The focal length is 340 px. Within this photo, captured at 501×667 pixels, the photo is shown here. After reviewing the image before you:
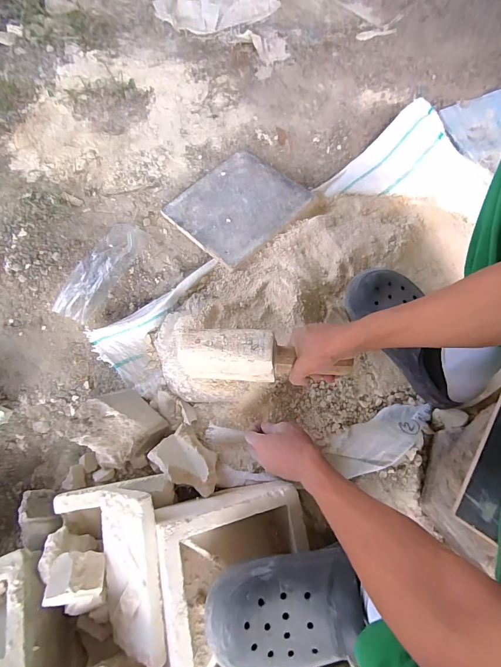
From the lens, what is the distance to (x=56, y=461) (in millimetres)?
612

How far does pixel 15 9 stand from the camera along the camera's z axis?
3.162 feet

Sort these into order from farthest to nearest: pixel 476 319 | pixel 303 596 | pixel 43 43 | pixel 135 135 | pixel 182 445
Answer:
pixel 43 43 → pixel 135 135 → pixel 182 445 → pixel 303 596 → pixel 476 319

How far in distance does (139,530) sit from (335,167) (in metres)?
0.785

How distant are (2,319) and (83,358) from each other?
0.193 metres

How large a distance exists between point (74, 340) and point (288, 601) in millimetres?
570

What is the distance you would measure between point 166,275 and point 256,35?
722 mm

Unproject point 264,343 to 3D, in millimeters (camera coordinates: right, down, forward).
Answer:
(20, 14, 480)

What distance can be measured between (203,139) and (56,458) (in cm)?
76.0

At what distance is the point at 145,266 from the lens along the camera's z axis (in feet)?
2.391

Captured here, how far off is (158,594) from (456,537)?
41.0 centimetres

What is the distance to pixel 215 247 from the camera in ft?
2.284

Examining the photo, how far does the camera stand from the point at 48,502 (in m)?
0.535

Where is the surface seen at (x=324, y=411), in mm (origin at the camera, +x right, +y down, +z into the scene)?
(126, 134, 590)

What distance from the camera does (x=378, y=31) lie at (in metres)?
0.929

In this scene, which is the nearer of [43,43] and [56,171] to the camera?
[56,171]

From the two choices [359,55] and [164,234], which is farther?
[359,55]

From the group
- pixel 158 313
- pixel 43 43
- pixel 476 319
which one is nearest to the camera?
pixel 476 319

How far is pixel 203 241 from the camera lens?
71.0 cm

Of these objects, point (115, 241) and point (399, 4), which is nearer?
point (115, 241)

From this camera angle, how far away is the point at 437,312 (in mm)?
365

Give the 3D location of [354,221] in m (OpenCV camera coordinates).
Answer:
(0.209, -0.224, 0.691)

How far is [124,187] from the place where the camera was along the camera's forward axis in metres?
0.795
